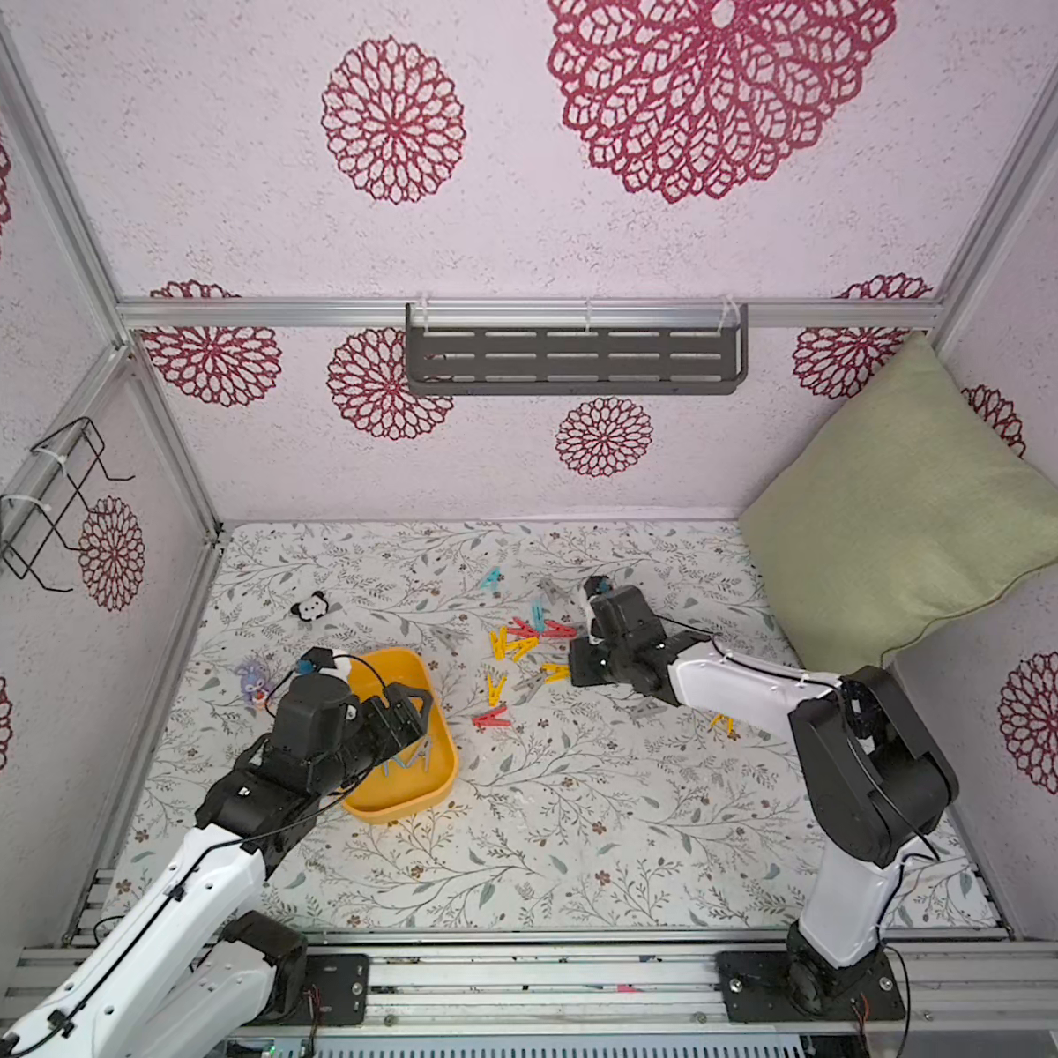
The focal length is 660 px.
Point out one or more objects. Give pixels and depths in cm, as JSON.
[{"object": "green pillow", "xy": [912, 508], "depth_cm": 86.5}, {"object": "yellow clothespin pair", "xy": [502, 646], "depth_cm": 105.1}, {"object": "black white plush toy", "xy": [309, 609], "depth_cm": 108.9}]
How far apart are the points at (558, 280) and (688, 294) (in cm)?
19.2
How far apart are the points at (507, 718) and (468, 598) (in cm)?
23.9
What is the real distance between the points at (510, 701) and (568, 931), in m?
0.325
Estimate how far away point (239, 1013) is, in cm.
60.5
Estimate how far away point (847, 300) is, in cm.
96.6
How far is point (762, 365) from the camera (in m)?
1.051
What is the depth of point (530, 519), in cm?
126.1
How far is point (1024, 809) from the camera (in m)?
0.842
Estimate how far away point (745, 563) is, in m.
1.189
